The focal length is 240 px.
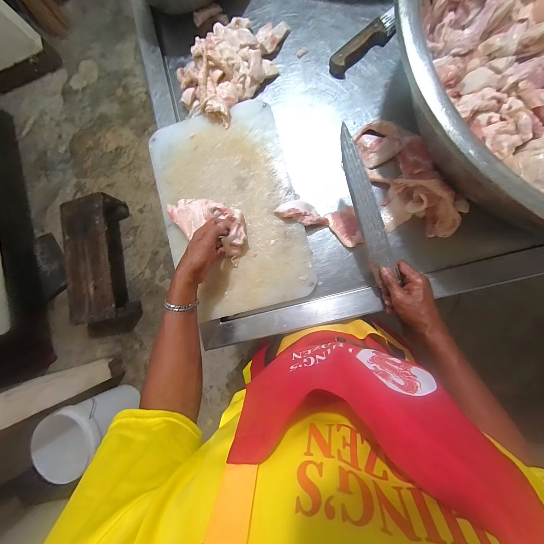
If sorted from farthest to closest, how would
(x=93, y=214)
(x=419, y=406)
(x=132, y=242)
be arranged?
1. (x=132, y=242)
2. (x=93, y=214)
3. (x=419, y=406)

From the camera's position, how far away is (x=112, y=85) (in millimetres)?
1649

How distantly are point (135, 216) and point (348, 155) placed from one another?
5.030 ft

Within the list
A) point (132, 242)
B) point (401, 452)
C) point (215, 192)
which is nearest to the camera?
point (401, 452)

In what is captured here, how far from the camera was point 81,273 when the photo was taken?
4.185 feet

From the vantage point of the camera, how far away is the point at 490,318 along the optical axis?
1.168 metres

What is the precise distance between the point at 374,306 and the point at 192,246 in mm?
373

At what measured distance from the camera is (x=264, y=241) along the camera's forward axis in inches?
20.14

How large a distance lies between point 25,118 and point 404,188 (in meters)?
2.441

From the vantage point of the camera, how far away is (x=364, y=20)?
0.520 metres

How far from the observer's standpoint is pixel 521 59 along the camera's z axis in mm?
430

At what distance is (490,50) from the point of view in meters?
0.435

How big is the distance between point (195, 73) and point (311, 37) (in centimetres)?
28.1

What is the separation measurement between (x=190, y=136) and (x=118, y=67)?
5.979ft

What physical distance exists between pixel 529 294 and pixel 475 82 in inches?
44.58

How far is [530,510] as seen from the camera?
15.1cm

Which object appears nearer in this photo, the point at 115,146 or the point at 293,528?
the point at 293,528

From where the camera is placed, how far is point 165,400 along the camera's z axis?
0.338m

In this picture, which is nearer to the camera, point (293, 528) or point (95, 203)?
point (293, 528)

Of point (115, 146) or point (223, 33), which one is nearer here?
point (223, 33)

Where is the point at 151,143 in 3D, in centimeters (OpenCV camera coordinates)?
(-27.9, -29.8, 54.7)

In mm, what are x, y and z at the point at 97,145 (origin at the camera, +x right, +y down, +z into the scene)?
(-1211, -880, 1631)

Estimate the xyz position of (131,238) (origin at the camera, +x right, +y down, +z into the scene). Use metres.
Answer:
(-0.901, -0.216, 1.507)
